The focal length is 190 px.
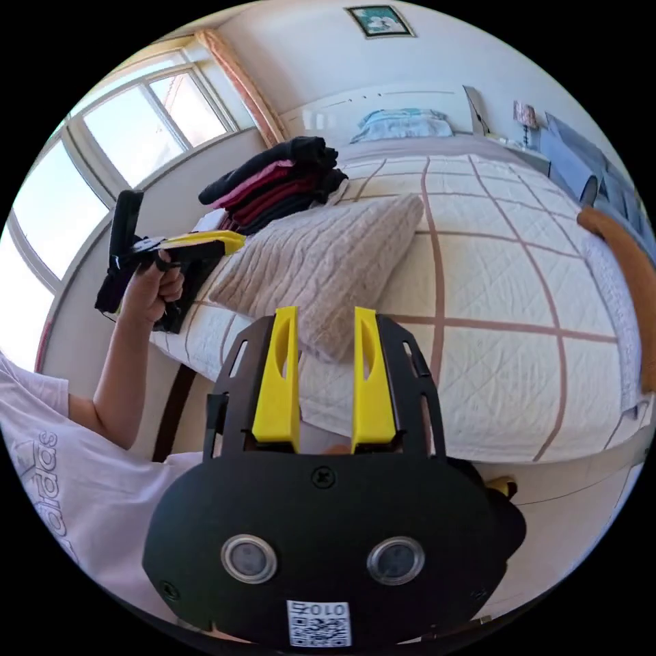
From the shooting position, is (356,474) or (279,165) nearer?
(356,474)

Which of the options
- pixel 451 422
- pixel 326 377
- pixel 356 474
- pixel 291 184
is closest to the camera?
pixel 356 474

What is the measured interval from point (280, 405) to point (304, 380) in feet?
0.665

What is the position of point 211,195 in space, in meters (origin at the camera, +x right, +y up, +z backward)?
(-0.346, 0.410, -0.415)

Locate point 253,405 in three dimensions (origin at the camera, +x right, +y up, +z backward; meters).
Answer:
(-0.029, -0.027, -0.068)

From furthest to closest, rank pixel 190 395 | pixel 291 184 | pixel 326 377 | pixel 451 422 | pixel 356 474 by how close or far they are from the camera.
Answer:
1. pixel 190 395
2. pixel 291 184
3. pixel 326 377
4. pixel 451 422
5. pixel 356 474

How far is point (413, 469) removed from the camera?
4.5cm

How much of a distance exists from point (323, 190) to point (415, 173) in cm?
36.1

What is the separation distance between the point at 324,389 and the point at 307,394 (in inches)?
1.22

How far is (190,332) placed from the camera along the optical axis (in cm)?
44.7

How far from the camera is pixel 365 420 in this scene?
0.065 meters

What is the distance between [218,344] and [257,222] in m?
0.392

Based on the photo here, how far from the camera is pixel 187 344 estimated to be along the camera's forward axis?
447mm

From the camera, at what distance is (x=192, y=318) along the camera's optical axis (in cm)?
46.5

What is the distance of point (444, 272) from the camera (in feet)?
0.798

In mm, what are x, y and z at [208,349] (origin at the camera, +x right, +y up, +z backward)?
(-275, -34, -390)

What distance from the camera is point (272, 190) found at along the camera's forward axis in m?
0.414

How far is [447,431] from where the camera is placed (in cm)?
17.8

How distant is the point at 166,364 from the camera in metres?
1.122

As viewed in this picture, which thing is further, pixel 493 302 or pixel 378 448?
pixel 493 302

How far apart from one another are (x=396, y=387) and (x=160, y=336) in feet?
2.748

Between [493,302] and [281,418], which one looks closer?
[281,418]

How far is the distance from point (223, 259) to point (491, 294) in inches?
28.50
